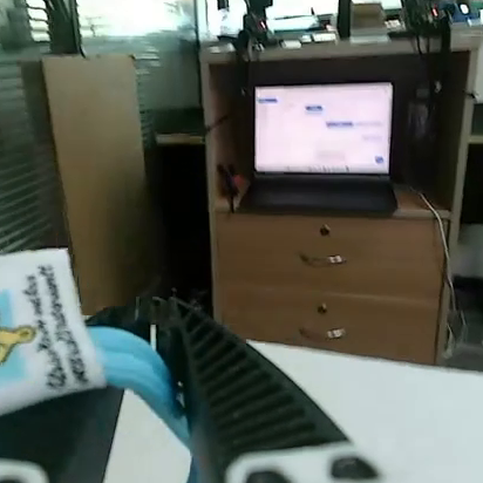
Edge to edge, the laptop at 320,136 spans 0.34 metres.
